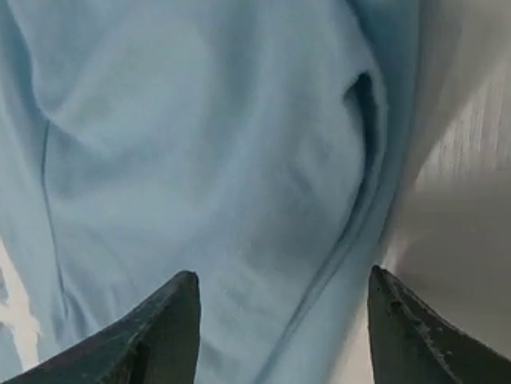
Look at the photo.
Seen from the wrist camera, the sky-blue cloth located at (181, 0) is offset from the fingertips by 2.6 centimetres to the left.
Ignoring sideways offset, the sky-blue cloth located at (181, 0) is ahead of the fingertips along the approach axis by 5.8 centimetres.
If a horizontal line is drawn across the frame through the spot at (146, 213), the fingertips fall below it.
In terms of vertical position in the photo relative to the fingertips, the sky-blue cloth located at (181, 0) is further up.
